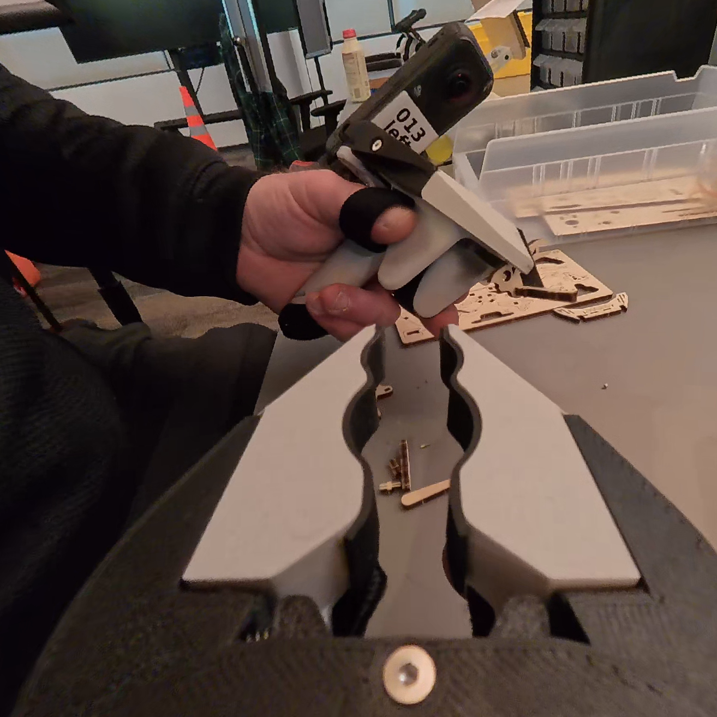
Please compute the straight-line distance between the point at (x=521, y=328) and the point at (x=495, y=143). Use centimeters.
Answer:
roughly 15.5cm
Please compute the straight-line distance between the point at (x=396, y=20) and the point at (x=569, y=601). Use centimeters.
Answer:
roughly 523.5cm
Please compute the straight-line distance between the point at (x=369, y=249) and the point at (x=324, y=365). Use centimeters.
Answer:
roughly 13.4cm
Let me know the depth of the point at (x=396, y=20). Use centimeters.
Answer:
roughly 419.0cm
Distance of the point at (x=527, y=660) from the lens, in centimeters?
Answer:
roughly 4.7cm
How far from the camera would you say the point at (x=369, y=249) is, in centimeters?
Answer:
roughly 23.0cm
